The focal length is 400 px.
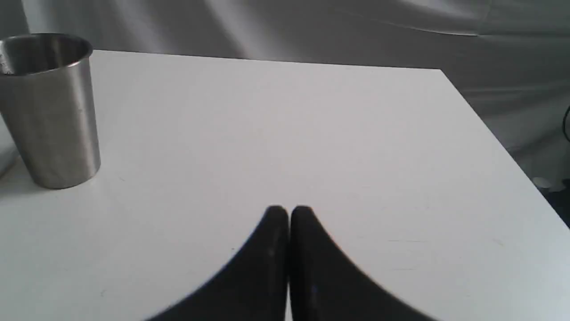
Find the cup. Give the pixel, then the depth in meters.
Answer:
[49, 109], 0.312 meters

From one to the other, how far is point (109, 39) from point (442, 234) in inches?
26.64

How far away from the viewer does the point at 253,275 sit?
0.252ft

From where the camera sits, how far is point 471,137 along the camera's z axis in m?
0.539

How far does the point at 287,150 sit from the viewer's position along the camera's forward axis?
462mm

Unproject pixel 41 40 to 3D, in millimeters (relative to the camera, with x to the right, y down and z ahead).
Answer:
(-213, -96, 348)

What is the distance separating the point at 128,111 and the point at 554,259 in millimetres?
481

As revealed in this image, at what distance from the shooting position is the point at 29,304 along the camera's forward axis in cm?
26.9

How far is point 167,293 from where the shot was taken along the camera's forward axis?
0.289 m

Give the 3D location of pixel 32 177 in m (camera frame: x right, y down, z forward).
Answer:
(-0.230, 0.024, 0.364)

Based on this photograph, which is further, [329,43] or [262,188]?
[329,43]

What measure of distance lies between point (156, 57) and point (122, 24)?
167 millimetres

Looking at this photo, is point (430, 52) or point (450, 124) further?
point (430, 52)

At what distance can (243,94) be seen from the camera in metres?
0.567

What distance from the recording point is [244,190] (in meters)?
0.395

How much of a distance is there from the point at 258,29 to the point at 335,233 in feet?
1.774

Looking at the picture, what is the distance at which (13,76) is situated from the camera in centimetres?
28.6

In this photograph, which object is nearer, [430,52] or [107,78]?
[107,78]
